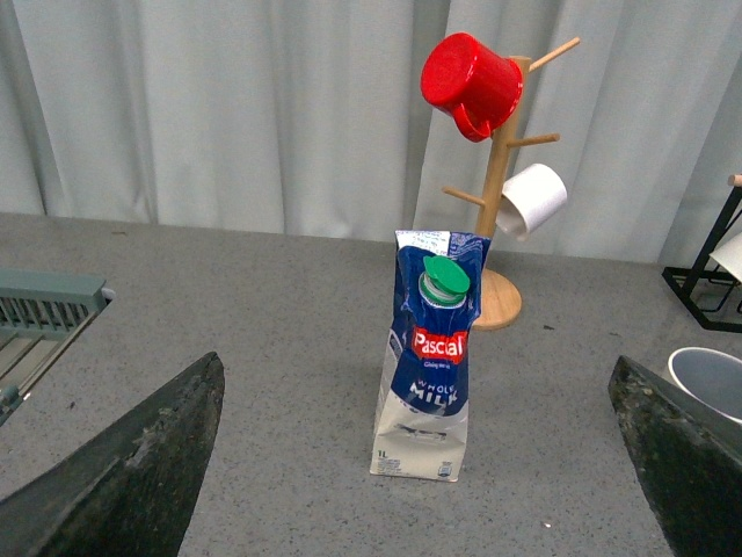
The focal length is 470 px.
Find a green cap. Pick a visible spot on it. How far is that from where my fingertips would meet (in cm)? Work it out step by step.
Where the fingertips would meet: at (411, 383), depth ~ 10.2 cm
Green cap: at (444, 283), depth ~ 28.4 cm
Forward = object depth - fingertip depth = 28.4 - 10.2 = 18.2 cm
Right of the fingertips ~ 3.6 cm
Down from the fingertips ~ -2.3 cm
Straight-line distance = sqrt(forward**2 + right**2 + down**2) = sqrt(18.2**2 + 3.6**2 + (-2.3)**2) = 18.7 cm
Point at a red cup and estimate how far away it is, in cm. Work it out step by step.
Location: (472, 84)
Edges: (435, 48), (508, 117)
Apparent size = sqrt((508 - 435)**2 + (117 - 48)**2) = 100 px
True size ~ 9.3 cm
Depth = focal length * true size / apparent size = 470 * 9.3 / 100 = 43.7 cm
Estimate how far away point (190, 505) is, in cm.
8.6
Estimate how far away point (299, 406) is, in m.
0.443
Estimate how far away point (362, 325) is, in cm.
55.1
